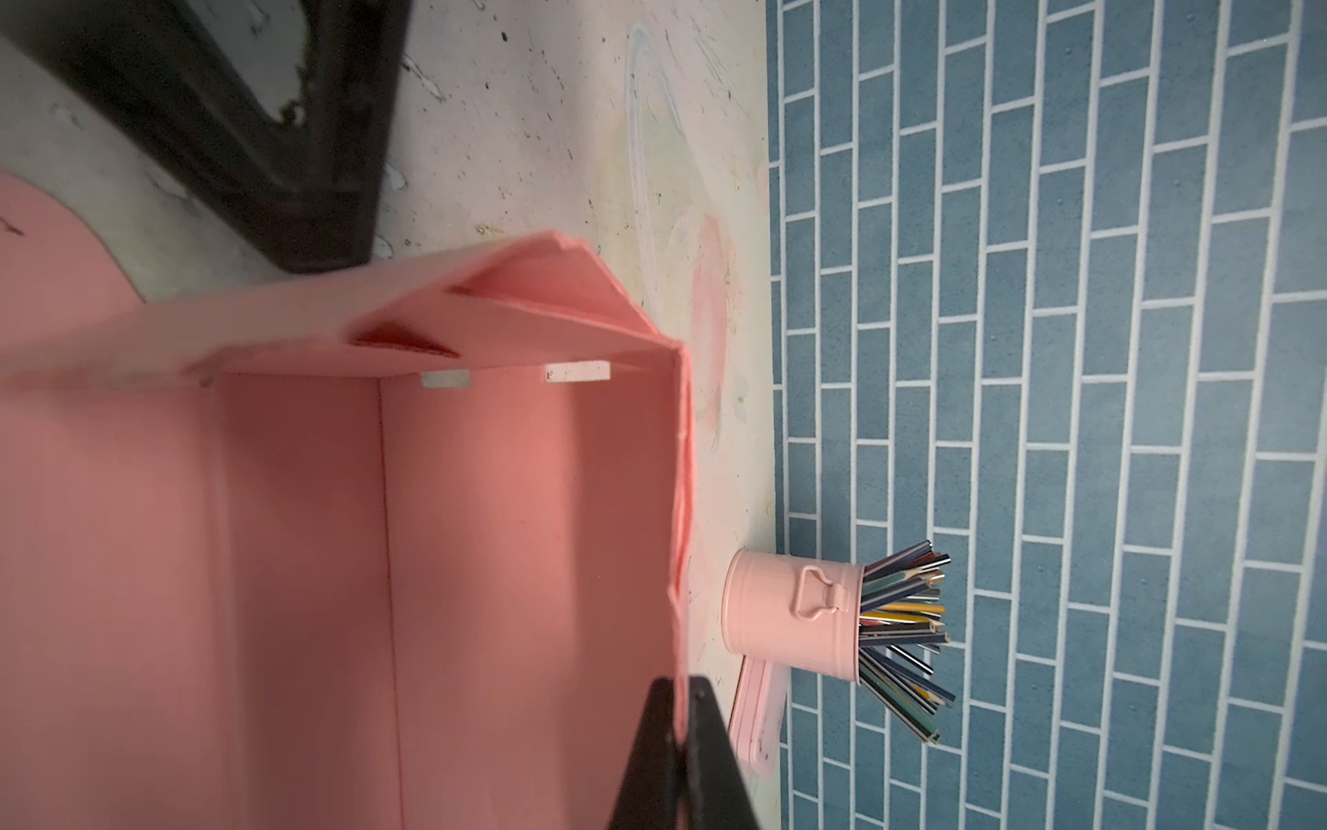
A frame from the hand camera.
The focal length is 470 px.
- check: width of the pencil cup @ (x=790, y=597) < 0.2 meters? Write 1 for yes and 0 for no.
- 1
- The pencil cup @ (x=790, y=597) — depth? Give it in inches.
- About 15.9 inches.
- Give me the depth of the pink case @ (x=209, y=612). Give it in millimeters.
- It's roughly 110 millimeters from the lens.
